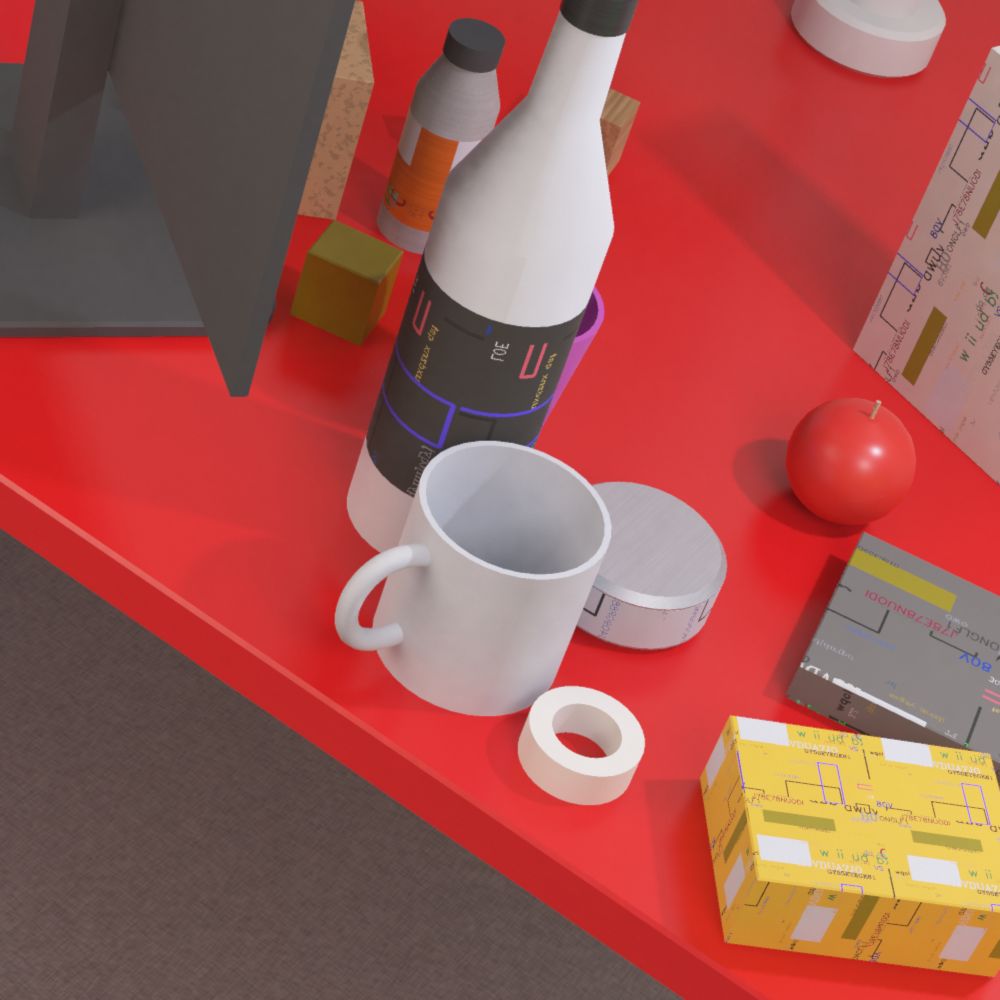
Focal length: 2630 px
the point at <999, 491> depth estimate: 139 centimeters
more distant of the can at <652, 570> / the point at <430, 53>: The point at <430, 53>
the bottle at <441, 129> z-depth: 136 centimeters
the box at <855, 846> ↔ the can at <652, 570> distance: 18 centimeters
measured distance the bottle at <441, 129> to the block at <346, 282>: 10 centimeters
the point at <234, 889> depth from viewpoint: 208 centimeters
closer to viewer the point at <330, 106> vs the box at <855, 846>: The box at <855, 846>
